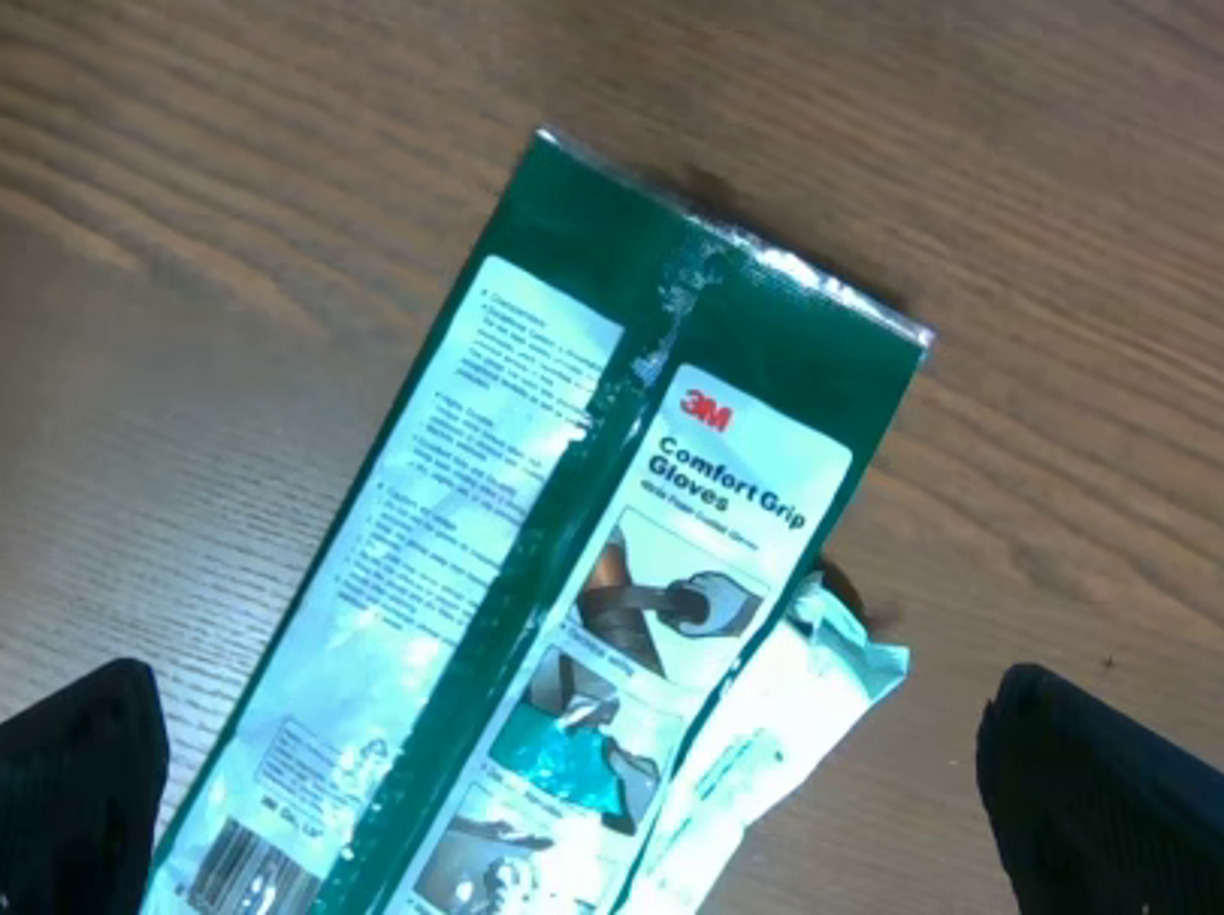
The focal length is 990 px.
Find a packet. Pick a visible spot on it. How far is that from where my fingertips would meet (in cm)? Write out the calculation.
Where the fingertips would meet: at (556, 720), depth ≈ 9.5 cm
Packet: at (651, 397), depth ≈ 29.8 cm
Forward = object depth − fingertip depth = 29.8 − 9.5 = 20.3 cm
Right of the fingertips ≈ 2.7 cm
Down from the fingertips ≈ -2.7 cm
Distance = √(forward² + right² + down²) = √(20.3² + 2.7² + (-2.7)²) = 20.7 cm
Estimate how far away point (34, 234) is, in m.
0.307
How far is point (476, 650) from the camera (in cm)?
30.0
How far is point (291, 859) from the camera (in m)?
0.304
